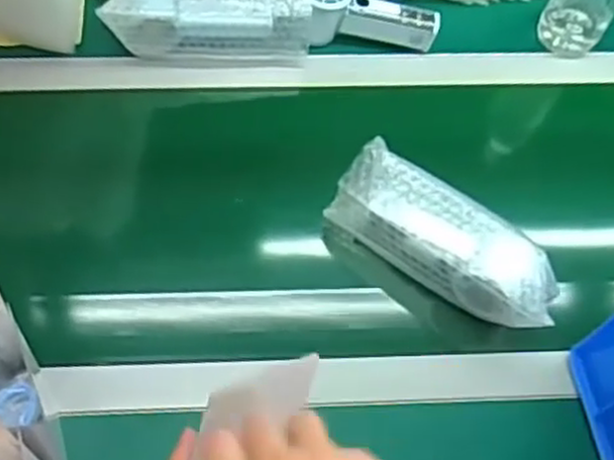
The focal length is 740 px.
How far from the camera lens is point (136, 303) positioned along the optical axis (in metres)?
0.657

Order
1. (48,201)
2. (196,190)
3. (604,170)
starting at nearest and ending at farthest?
(48,201) < (196,190) < (604,170)

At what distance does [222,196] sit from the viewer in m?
1.131

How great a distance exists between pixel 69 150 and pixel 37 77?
0.881ft

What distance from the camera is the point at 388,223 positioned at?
66.9 centimetres

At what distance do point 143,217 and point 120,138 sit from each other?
0.130 metres

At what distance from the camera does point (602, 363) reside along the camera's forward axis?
2.119ft

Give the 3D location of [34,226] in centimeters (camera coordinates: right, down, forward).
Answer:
(-38.5, -0.6, 100.6)

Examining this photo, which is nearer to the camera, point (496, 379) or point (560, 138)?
point (496, 379)

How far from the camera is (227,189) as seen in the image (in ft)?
3.706

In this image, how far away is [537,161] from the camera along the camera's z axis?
2.179m

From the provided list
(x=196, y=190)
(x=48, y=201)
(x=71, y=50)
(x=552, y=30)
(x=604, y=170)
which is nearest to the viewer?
(x=71, y=50)

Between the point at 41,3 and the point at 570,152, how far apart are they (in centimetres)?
168.4

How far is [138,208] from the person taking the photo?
3.594 ft

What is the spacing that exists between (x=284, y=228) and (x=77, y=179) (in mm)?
326

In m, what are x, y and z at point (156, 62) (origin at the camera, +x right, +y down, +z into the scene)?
(-0.160, -0.178, 0.777)

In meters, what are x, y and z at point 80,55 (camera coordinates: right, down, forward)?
(-0.238, -0.183, 0.759)

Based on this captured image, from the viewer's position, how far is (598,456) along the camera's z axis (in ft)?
2.064

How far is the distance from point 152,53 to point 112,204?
366 millimetres

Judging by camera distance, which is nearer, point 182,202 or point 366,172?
point 366,172

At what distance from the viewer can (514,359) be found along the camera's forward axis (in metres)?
0.699

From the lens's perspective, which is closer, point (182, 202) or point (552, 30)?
point (552, 30)

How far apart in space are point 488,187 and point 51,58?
5.366 feet
